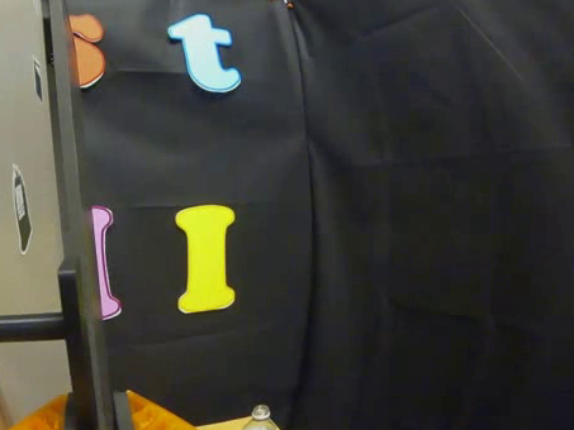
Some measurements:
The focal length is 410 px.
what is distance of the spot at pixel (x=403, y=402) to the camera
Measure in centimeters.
The depth is 97.0 cm.
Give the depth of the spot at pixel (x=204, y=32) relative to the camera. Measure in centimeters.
99.2 cm from the camera.
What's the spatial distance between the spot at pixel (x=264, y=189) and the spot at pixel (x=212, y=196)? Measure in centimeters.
My estimate is 14.5 cm.
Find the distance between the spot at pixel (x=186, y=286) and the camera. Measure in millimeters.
About 957 mm from the camera.
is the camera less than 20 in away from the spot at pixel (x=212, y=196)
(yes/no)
no
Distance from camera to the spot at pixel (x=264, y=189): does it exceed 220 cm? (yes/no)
no
